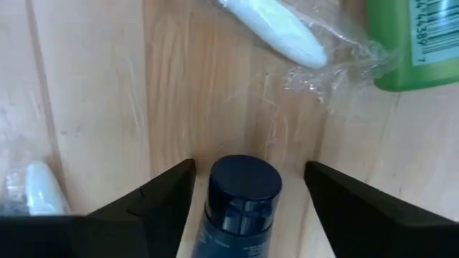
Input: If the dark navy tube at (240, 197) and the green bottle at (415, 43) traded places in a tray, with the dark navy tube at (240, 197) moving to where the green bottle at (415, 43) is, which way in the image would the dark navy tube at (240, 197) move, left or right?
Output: Right.
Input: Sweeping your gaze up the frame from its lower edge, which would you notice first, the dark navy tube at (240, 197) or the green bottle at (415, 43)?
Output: The dark navy tube.
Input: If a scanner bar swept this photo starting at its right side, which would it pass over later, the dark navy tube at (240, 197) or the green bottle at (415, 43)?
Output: The dark navy tube.
